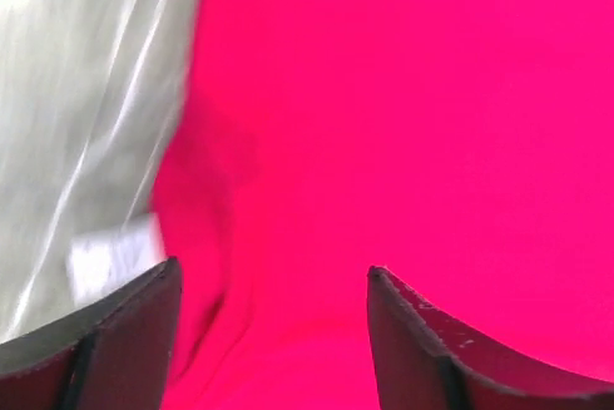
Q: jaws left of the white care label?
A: no
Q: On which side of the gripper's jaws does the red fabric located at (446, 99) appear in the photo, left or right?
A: right
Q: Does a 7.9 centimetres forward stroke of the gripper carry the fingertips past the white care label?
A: yes
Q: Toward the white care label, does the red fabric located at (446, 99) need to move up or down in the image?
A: down
